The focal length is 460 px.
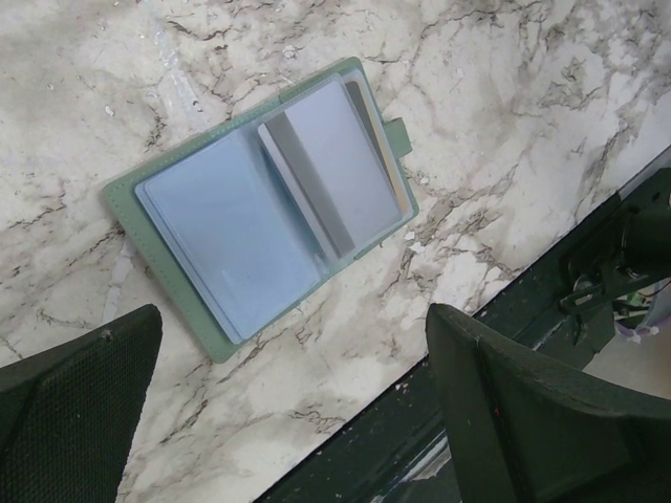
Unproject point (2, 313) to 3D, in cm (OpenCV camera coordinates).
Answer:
(-14.0, 2.6, 18.3)

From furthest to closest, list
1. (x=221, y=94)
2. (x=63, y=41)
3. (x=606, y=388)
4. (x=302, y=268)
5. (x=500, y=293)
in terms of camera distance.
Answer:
(x=500, y=293), (x=302, y=268), (x=221, y=94), (x=63, y=41), (x=606, y=388)

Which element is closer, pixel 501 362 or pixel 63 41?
pixel 501 362

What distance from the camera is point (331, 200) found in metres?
0.250

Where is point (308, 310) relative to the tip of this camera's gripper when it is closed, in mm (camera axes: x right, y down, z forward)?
(-2, 14, 117)

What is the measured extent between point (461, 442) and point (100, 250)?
170 millimetres

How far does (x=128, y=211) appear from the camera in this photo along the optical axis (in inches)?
7.95

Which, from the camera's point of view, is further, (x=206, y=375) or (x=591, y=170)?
(x=591, y=170)

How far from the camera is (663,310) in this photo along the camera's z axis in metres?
0.508

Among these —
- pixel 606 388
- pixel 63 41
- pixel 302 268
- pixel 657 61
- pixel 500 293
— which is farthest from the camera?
pixel 657 61

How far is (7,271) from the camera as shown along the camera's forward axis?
0.599 feet

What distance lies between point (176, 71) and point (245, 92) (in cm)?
3.5

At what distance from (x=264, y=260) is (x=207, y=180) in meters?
0.050

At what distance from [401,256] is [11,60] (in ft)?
0.747

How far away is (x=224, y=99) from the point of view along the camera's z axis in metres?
0.226

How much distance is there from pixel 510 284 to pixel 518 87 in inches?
5.97

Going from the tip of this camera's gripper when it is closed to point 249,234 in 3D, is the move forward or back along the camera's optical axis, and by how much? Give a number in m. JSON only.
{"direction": "forward", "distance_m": 0.081}

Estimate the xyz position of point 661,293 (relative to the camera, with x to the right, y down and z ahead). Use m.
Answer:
(0.351, 0.046, 0.502)

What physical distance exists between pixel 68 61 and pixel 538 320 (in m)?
0.376

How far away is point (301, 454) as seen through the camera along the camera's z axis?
0.272m

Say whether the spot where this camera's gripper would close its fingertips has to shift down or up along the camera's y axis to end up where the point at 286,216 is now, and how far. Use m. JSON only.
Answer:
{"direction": "up", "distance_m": 0.039}

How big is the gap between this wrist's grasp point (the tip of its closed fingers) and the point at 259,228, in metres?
0.093

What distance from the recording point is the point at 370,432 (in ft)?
0.989

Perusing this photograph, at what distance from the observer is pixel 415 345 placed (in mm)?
315

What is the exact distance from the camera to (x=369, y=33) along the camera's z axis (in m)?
0.270

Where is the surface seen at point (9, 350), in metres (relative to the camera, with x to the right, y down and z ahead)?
(-0.139, 0.042, 0.185)

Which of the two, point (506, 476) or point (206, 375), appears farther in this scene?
point (206, 375)
